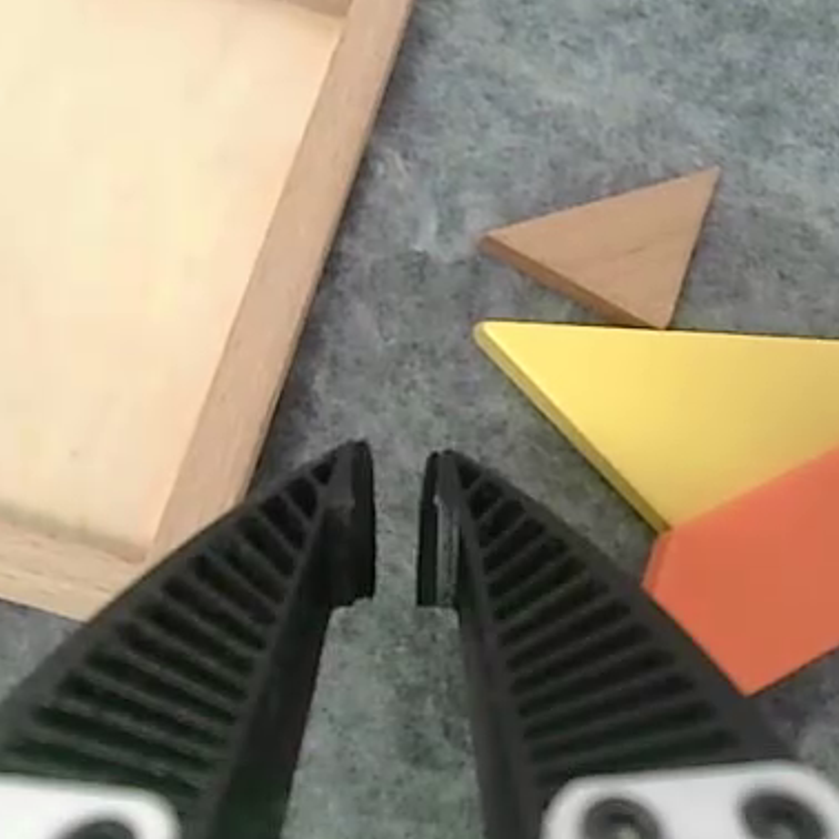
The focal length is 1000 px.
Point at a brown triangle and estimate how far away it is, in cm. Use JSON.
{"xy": [615, 245], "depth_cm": 17.1}
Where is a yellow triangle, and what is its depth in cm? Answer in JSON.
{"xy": [715, 396], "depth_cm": 16.6}
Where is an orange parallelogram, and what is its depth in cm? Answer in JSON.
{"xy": [793, 551], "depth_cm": 15.3}
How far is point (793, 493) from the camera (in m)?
0.156
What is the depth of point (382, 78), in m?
0.174
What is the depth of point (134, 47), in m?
0.176
